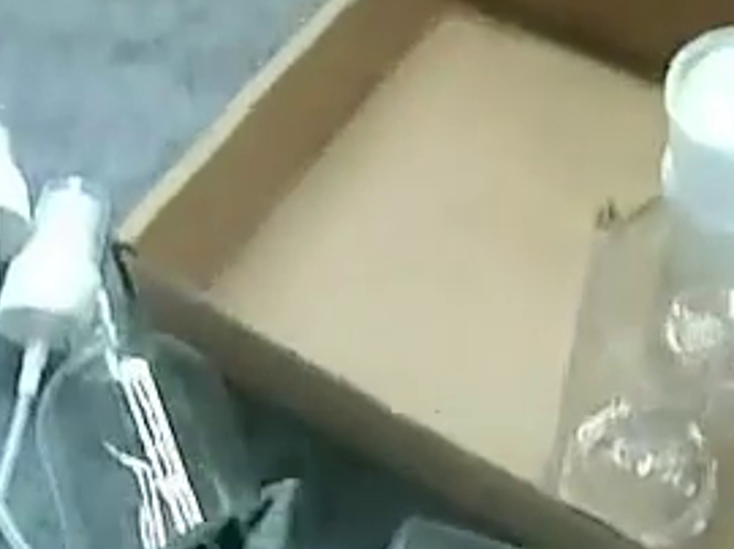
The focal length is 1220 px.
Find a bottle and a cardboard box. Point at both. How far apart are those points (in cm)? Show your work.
Bottle: pixel (140, 444), depth ≈ 27.4 cm
Cardboard box: pixel (371, 240), depth ≈ 31.7 cm
Gap in the image plane ≈ 6.9 cm
Depth gap = 31.7 - 27.4 = 4.3 cm
Straight-line distance = √(gap in the image plane² + depth gap²) = √(6.9² + 4.3²) = 8.1 cm
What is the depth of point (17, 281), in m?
0.292
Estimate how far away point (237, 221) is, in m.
0.308
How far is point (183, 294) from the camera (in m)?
0.265
